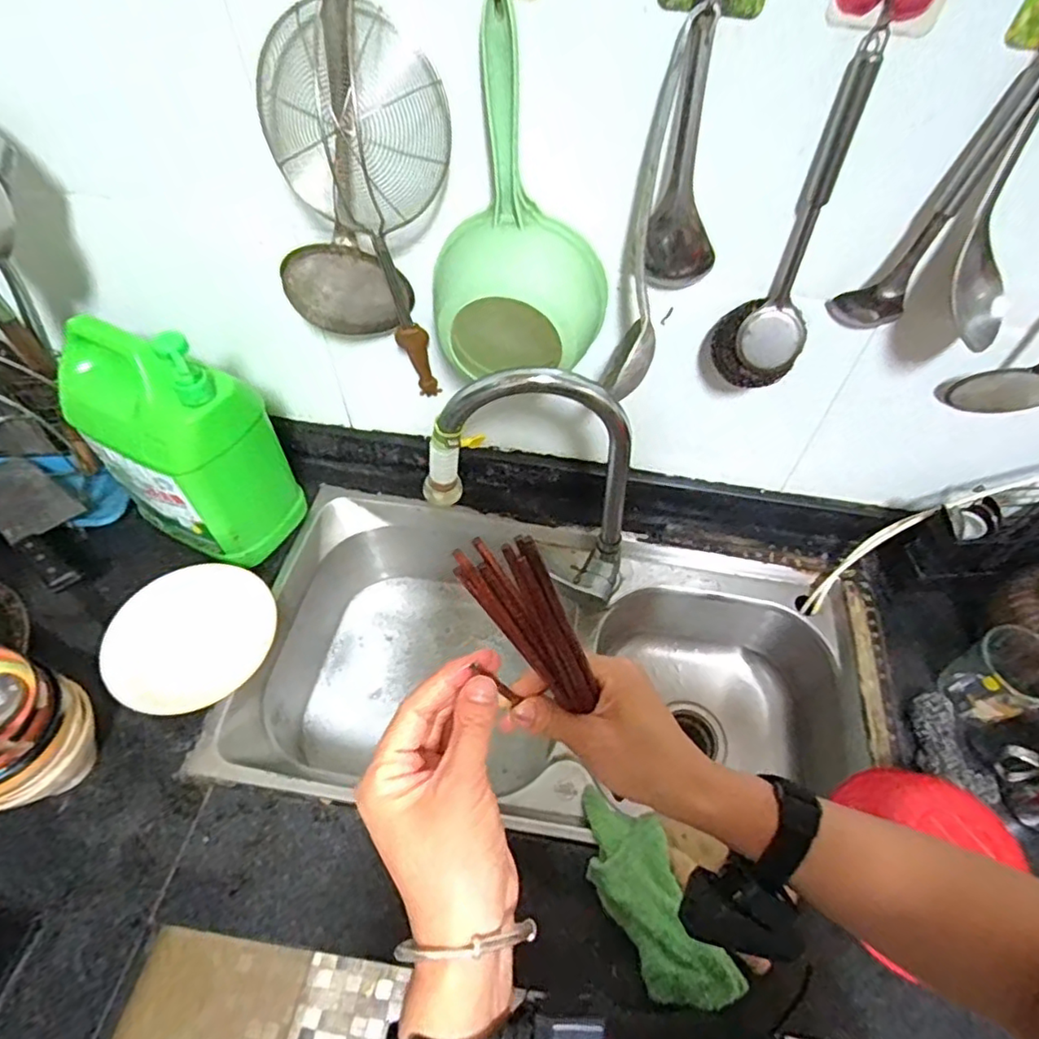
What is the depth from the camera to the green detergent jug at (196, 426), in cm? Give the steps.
Edge pixels: (78, 316), (271, 555)
Actual size across the line of sight ≈ 35.2 cm
Size in the image = sqrt((271 - 78)^2 + (555 - 316)^2) = 307 px
Focal length ≈ 610 px
Distance from the camera = focal length * actual size / size in the image = 610 * 35.2 / 307 = 69.9 cm
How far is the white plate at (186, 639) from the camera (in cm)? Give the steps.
Edge pixels: (101, 640), (273, 639)
Actual size across the line of sight ≈ 19.0 cm
Size in the image = sqrt((273 - 101)^2 + (640 - 639)^2) = 172 px
Distance from the camera = focal length * actual size / size in the image = 610 * 19.0 / 172 = 67.4 cm
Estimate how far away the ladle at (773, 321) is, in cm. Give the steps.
Edge pixels: (889, 18), (711, 365)
Actual size across the line of sight ≈ 34.2 cm
Size in the image = sqrt((889 - 711)^2 + (365 - 18)^2) = 390 px
Distance from the camera = focal length * actual size / size in the image = 610 * 34.2 / 390 = 53.5 cm
